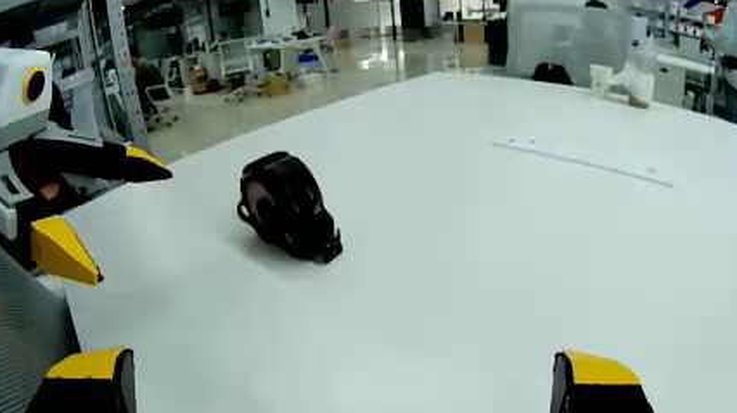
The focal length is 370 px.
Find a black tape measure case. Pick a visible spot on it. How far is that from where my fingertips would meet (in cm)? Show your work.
Where the fingertips would meet: pixel (357, 344), depth ≈ 12.5 cm
Black tape measure case: pixel (281, 206), depth ≈ 31.5 cm
Ahead = object depth - fingertip depth = 31.5 - 12.5 = 19.0 cm
Right of the fingertips ≈ -6.1 cm
Down from the fingertips ≈ -3.6 cm
Total distance = √(ahead² + right² + down²) = √(19.0² + (-6.1)² + (-3.6)²) = 20.3 cm
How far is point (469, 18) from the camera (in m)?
4.992
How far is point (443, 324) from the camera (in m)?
0.235
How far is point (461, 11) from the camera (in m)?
4.997
